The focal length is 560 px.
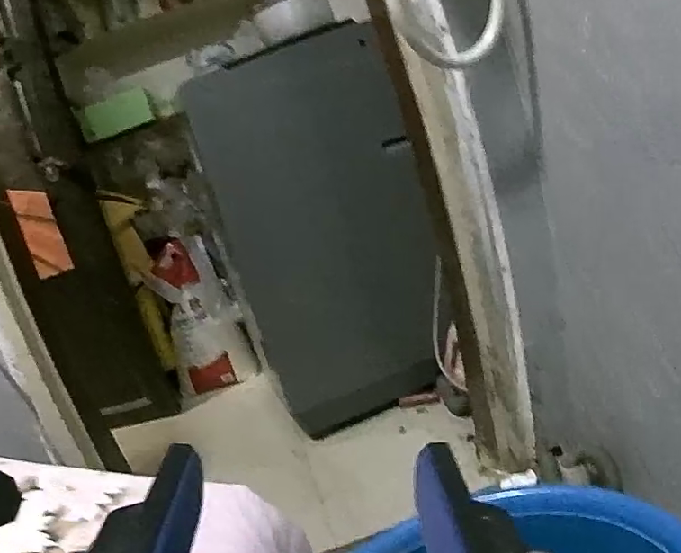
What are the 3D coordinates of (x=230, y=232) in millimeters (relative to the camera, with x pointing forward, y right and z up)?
(1092, -218, 90)

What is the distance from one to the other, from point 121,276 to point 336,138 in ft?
2.590

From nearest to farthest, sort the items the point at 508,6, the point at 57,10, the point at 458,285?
the point at 508,6, the point at 458,285, the point at 57,10

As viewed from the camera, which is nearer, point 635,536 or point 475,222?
point 635,536

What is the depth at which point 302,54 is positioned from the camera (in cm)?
106.6

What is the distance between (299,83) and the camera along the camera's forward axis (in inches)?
42.30

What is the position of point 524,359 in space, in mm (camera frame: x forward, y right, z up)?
(884, 310, -134)

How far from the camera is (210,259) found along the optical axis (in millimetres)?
1681

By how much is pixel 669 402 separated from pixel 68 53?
6.615ft

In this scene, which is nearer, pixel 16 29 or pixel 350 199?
pixel 350 199

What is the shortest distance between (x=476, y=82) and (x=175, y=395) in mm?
1297

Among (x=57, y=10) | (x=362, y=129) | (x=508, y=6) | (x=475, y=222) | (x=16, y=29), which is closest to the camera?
(x=508, y=6)

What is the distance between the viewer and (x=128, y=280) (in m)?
1.548

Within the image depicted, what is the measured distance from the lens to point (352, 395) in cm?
125.2

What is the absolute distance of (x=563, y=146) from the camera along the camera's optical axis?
2.353ft

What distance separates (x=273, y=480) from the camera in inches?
45.37

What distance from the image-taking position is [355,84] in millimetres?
1109

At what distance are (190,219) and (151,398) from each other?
1.851 feet

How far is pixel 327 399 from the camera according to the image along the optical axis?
124.0 cm

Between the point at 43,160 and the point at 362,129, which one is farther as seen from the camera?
the point at 43,160

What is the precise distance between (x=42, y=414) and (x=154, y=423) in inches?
35.42

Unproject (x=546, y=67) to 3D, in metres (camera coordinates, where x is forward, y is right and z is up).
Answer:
(0.684, 0.283, 0.288)

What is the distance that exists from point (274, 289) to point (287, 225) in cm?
13.5
